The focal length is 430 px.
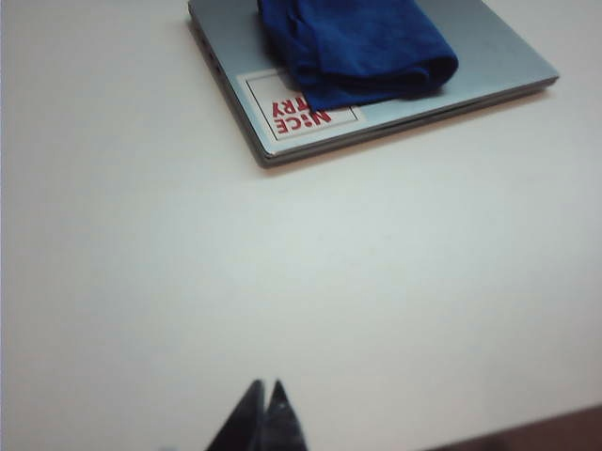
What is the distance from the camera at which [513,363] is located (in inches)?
11.46

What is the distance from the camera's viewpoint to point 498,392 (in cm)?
27.9

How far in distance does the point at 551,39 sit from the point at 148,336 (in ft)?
1.821

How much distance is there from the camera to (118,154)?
1.158ft

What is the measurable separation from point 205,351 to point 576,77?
1.610 feet

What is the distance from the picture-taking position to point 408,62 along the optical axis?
15.24 inches

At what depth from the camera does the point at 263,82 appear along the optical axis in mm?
389

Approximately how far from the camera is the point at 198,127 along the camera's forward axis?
379 millimetres

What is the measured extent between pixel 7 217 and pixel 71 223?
46 millimetres

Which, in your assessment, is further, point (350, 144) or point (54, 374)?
point (350, 144)

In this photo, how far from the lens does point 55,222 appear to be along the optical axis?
1.028ft

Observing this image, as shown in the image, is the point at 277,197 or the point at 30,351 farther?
the point at 277,197

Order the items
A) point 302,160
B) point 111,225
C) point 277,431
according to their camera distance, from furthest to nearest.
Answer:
point 302,160, point 111,225, point 277,431

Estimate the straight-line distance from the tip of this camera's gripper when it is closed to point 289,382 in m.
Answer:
0.184

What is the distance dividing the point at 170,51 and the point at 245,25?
79mm

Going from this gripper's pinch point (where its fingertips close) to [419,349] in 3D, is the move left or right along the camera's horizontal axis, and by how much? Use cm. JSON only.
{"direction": "right", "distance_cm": 8.4}

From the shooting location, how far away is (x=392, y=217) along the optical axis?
1.140 feet

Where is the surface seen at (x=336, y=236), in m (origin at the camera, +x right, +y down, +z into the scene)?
(0.021, 0.008, 0.332)

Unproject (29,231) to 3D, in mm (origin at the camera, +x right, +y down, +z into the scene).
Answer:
(-200, 4, 307)

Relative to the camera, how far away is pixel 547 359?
0.295 m

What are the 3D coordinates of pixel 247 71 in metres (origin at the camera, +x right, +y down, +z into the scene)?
(-0.056, -0.143, 0.394)

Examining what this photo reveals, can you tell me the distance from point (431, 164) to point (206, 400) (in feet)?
0.875

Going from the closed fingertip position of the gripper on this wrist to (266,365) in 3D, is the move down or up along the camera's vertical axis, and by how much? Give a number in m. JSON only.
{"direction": "down", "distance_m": 0.051}

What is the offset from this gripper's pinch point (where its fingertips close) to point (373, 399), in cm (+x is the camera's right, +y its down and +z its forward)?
(5.0, 7.1, 17.3)

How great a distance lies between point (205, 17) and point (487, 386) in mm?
414

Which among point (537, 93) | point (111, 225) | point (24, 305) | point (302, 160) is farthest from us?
point (537, 93)

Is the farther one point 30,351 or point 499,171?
point 499,171
